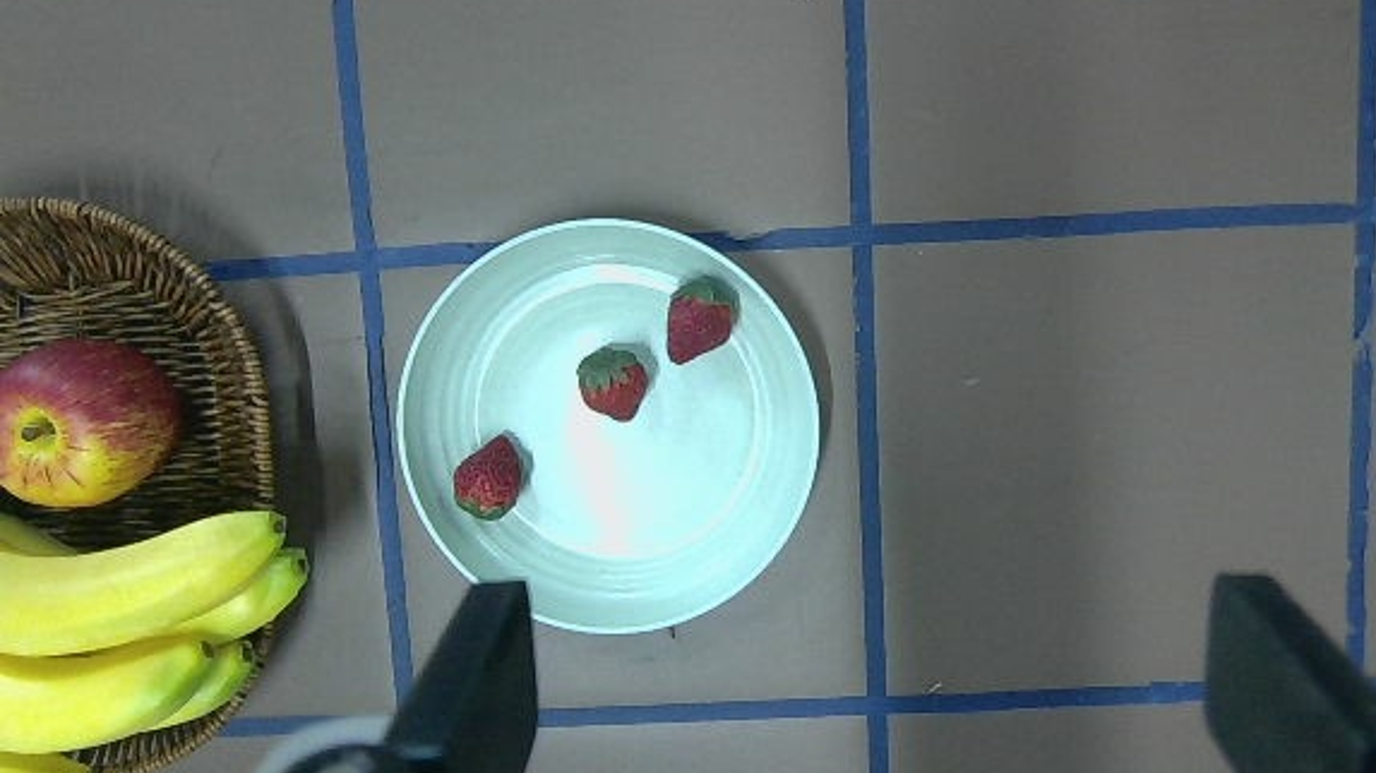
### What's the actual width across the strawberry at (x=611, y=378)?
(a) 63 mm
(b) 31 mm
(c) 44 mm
b

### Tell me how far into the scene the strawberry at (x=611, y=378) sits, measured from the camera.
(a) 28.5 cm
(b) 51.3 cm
b

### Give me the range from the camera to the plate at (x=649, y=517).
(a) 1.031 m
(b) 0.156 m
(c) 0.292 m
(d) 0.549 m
d

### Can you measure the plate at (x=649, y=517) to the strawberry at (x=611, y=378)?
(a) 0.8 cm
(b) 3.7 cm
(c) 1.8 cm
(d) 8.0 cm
d

